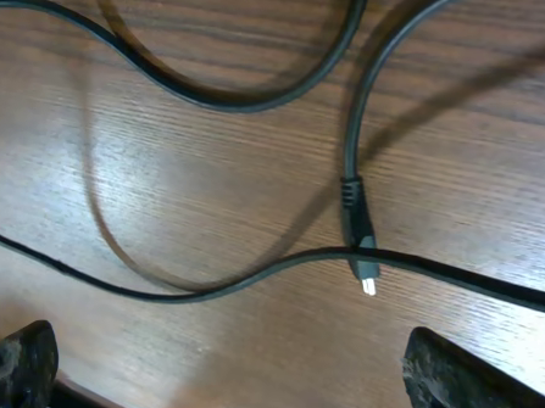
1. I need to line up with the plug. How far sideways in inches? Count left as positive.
-2.0
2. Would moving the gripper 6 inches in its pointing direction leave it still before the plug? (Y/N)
N
